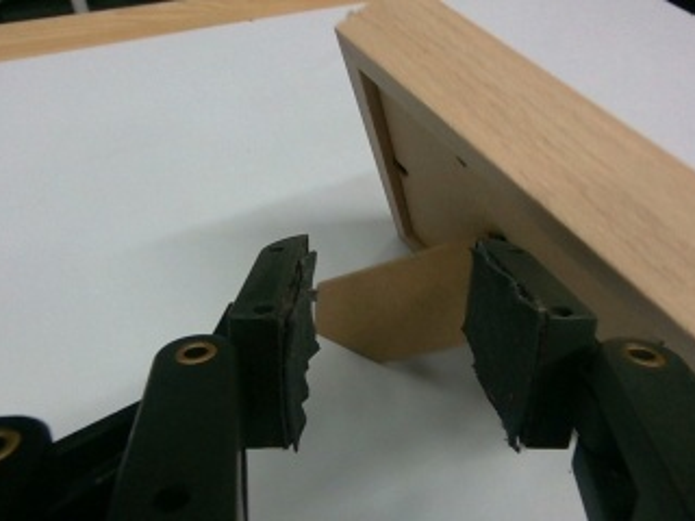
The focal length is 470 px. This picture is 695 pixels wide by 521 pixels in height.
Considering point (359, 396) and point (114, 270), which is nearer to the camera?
point (359, 396)

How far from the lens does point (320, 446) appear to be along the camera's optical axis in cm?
16.4

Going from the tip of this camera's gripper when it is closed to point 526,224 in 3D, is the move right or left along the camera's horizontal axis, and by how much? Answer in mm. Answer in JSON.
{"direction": "right", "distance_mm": 30}

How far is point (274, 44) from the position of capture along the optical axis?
1.103ft

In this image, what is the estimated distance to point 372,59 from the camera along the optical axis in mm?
123

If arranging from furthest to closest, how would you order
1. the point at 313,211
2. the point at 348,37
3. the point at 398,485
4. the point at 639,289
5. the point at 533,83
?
the point at 313,211 > the point at 398,485 > the point at 348,37 > the point at 533,83 > the point at 639,289

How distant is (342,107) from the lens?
11.59 inches

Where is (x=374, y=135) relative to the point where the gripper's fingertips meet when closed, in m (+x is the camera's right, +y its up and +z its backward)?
(-0.001, 0.050, -0.051)

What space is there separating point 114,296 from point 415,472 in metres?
0.137

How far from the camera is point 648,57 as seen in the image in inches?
15.27

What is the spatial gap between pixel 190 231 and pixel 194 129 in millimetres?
78

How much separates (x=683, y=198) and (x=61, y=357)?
19.7cm

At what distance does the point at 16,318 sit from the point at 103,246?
0.145 ft

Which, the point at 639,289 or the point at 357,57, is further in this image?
the point at 357,57

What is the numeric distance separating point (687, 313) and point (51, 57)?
36.0cm

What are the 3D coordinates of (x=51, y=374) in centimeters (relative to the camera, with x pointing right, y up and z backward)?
(-10.8, -4.2, -17.0)

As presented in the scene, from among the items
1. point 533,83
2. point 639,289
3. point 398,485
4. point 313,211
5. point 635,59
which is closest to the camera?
point 639,289

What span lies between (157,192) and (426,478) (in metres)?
0.178

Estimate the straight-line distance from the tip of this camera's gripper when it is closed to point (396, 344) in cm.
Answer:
7.0

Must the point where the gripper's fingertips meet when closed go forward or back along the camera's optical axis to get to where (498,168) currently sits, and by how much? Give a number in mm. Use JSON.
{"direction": "back", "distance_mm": 18}

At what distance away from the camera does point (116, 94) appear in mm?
280

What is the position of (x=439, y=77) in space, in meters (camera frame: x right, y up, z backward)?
(0.023, 0.045, -0.114)

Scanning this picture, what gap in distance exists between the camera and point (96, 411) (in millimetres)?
164

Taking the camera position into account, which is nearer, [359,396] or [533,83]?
[533,83]

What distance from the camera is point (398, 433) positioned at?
17.0cm

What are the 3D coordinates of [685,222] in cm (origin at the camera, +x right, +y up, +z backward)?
(6.3, 0.7, -8.7)

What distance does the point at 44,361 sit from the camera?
17.3 cm
